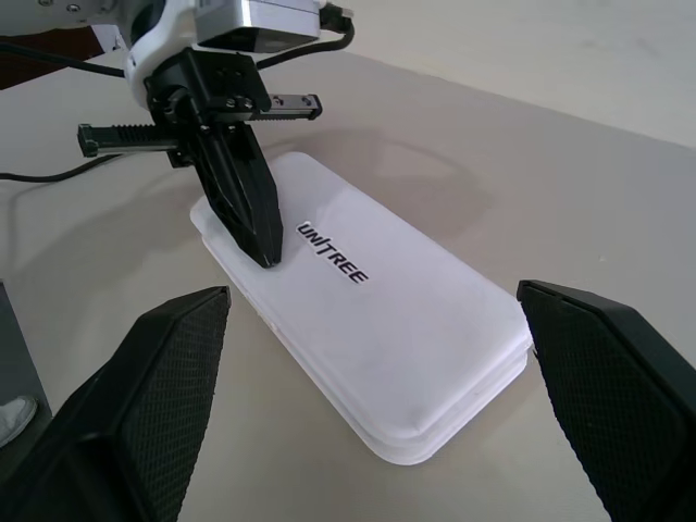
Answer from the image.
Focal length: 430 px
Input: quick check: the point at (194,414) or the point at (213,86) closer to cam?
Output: point at (194,414)
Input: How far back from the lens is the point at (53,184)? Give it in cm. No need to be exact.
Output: 34
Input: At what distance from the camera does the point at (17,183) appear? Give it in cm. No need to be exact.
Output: 35
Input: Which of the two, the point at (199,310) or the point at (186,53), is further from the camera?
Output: point at (186,53)
